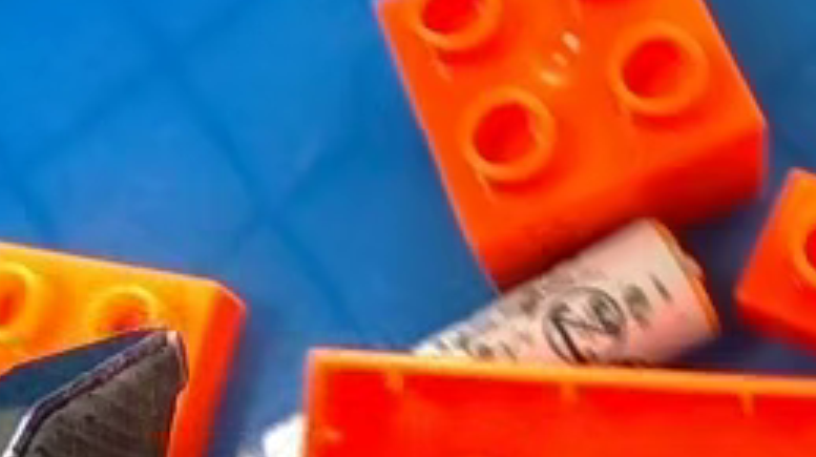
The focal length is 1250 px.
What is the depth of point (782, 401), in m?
0.108
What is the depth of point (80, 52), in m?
0.168
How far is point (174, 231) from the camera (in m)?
0.155
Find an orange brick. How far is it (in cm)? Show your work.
Position in the image: (584, 105)
Edges: (433, 154), (715, 29)
Size in the image = √((715 - 433)² + (154 - 29)²) = 308 px
True size ≈ 3.3 cm
Depth = focal length × true size / size in the image = 1250 × 3.3 / 308 = 13.4 cm
